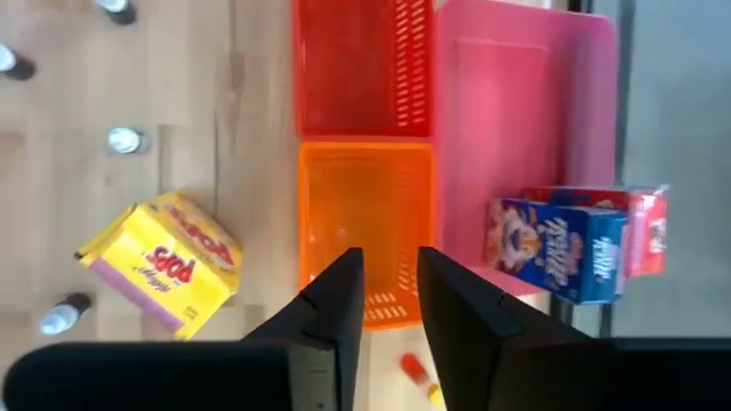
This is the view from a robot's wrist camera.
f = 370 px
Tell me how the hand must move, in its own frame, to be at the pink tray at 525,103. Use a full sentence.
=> To bring the fingertips to the pink tray at 525,103, the gripper must move 6.4 inches right, 0.7 inches up and 12.4 inches forward.
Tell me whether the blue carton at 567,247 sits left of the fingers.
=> no
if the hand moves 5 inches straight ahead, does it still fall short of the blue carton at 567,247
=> yes
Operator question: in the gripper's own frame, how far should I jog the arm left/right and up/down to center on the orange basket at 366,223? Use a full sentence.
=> It's 0.4 inches left and 3.4 inches down in the gripper's frame.
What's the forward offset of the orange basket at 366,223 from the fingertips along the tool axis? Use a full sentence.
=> Projected onto the approach axis, the distance from the fingertips to the orange basket at 366,223 comes to 9.1 inches.
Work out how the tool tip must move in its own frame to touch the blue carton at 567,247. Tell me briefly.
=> Shift 5.9 inches right, 3.1 inches down and 6.7 inches forward.
